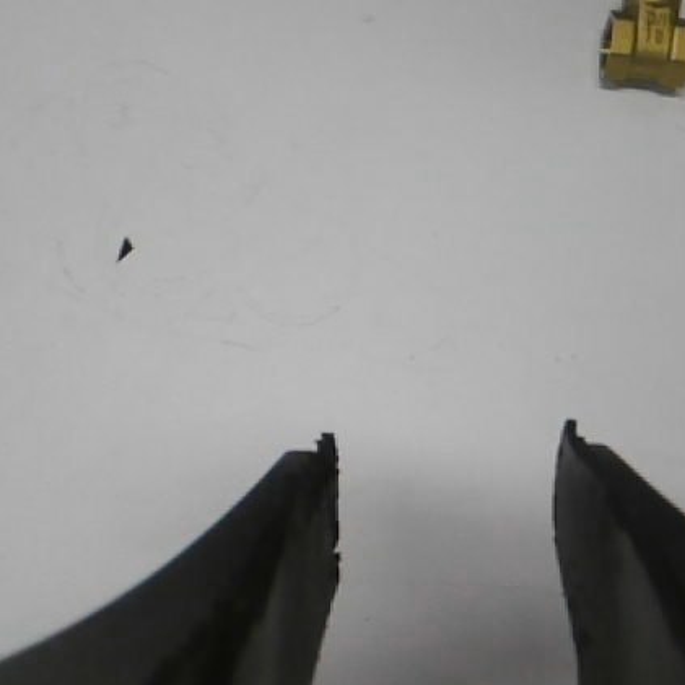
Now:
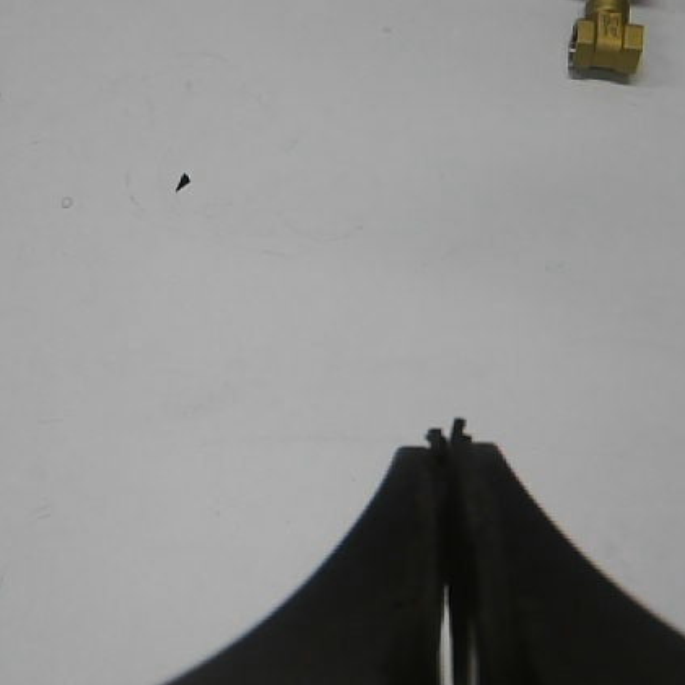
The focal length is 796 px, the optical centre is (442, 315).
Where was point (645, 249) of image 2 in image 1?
[678, 333]
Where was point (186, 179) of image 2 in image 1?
[128, 246]
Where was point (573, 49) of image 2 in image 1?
[606, 51]
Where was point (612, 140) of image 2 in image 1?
[649, 179]
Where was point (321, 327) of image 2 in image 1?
[290, 443]
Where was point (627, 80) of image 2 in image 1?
[674, 93]
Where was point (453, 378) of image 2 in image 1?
[442, 507]
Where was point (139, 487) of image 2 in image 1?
hidden
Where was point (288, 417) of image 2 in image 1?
hidden
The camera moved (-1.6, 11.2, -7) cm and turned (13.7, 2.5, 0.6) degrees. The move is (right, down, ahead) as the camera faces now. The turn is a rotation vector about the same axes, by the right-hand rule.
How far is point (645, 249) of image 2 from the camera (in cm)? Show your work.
Same point in image 1: (678, 333)
Lens distortion: small
Corrected for the turn = (678, 333) rotated by (-13.7, -2.5, -0.6) degrees = (649, 524)
Parallax in y = 524 - 249 = 275 px
Pixels from centre = 524 - 315 = 209 px
Depth = (focal length * move down - pixels from centre * move ahead) / parallax = (796 * 11.2 - 209 * (-7)) / 275 = (8915.2 - (-1463)) / 275 = 10378.2 / 275 = 37.7 cm
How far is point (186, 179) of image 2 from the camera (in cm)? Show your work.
Same point in image 1: (128, 246)
Lens distortion: small
Corrected for the turn = (128, 246) rotated by (-13.7, -2.5, -0.6) degrees = (84, 442)
Parallax in y = 442 - 179 = 263 px
Pixels from centre = 442 - 315 = 127 px
Depth = (focal length * move down - pixels from centre * move ahead) / parallax = (796 * 11.2 - 127 * (-7)) / 263 = (8915.2 - (-889)) / 263 = 9804.2 / 263 = 37.3 cm
